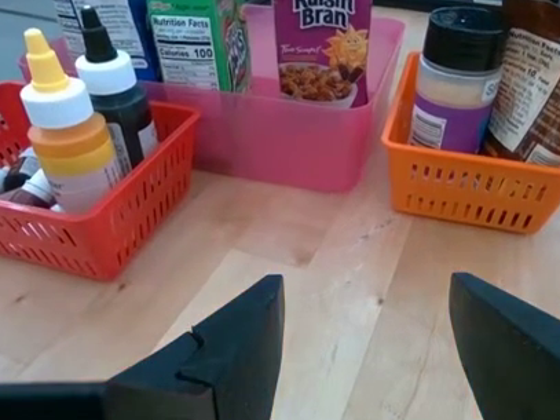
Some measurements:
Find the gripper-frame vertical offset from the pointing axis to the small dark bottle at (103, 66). Shift 0.05 metres up.
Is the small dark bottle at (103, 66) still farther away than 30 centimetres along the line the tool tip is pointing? nope
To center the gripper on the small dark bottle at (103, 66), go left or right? The answer is left.
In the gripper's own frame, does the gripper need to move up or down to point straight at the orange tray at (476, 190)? It's down.
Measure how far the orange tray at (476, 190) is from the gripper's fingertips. approx 0.17 metres
